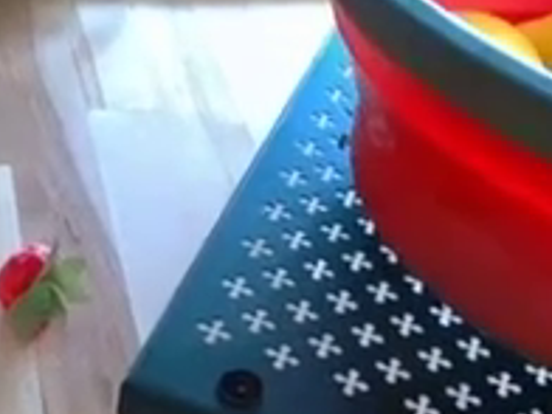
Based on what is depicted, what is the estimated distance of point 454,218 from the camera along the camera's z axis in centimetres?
19.4

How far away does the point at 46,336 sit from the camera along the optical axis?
0.371 meters

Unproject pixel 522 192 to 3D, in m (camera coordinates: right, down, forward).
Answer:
(0.042, -0.002, 0.168)

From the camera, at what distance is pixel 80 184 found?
1.485 feet

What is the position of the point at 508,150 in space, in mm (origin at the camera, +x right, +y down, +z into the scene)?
(38, -9, 162)

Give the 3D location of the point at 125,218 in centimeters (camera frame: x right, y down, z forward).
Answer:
(-7.4, 0.6, 43.8)

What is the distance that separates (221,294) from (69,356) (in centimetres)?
17.3

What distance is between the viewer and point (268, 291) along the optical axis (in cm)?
21.7

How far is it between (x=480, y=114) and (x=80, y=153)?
34.1cm

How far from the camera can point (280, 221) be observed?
0.779ft

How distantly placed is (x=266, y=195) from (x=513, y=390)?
7.9cm

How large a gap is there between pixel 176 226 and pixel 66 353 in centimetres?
9.8

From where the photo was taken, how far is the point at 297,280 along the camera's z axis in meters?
0.222

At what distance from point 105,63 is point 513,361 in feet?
1.257

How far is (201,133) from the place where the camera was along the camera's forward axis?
504 mm

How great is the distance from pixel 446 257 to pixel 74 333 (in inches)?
8.45

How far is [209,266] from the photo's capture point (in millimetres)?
220

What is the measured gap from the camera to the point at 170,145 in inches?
19.35
